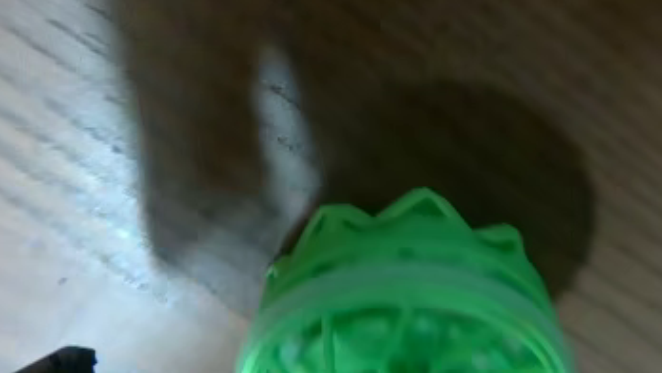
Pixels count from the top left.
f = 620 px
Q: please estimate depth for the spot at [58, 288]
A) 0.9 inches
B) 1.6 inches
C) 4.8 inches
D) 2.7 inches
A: C
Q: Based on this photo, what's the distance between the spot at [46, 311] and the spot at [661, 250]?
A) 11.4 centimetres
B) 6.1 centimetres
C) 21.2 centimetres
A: A
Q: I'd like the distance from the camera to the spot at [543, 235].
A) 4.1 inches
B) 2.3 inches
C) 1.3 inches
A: A
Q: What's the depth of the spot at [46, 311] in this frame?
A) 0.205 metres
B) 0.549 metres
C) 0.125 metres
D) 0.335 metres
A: C
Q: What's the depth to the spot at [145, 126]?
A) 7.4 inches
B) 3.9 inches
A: B
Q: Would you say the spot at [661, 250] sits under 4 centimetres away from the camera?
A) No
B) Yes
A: A
